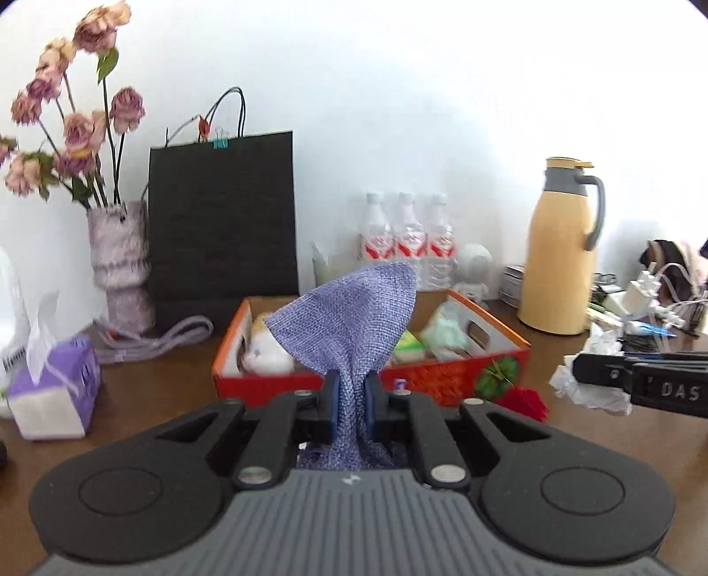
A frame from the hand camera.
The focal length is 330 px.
[request] Tell me the distance between the camera and the point at (359, 234). Give it in millimeters. Just the number.
[reply] 612
[request] Tell me the distance between the camera and the point at (222, 352). Give it in millimeters. Just the number.
[reply] 323
[request] Tell me the distance between the camera and the point at (197, 214). Give it in millimeters. Just the number.
[reply] 476
